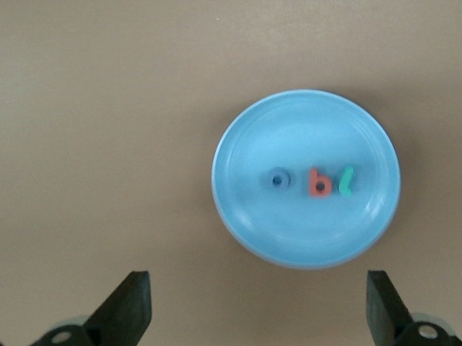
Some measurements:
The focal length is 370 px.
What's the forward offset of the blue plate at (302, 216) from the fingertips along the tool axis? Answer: That'd be 24.4 centimetres.
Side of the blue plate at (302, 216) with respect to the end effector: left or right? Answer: Right, as far as I can tell.
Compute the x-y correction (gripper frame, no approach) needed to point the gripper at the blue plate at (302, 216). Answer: Go 3.1 centimetres right and 4.5 centimetres down.
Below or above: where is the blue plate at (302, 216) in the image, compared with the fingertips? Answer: In the image, the blue plate at (302, 216) is above the fingertips.
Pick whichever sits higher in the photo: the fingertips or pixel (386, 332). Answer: The fingertips are higher in the photo.
